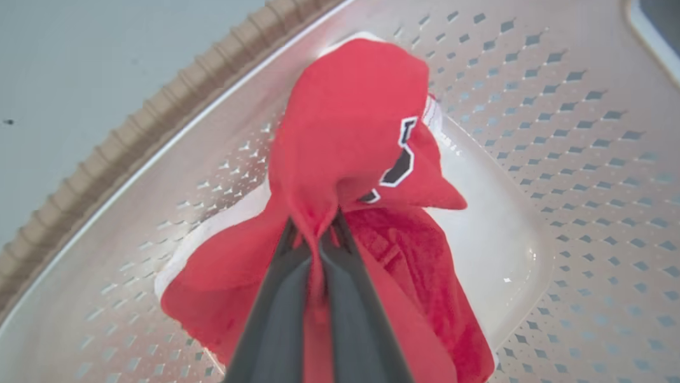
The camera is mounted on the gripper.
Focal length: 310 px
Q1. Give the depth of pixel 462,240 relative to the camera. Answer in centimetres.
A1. 23.7 centimetres

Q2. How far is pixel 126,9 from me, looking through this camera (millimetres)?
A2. 247 millimetres

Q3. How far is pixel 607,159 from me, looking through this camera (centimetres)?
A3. 15.7 centimetres

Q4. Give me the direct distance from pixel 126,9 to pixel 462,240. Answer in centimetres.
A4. 33.3 centimetres

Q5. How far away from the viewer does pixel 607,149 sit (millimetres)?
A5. 154 millimetres

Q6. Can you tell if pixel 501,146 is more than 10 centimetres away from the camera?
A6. yes

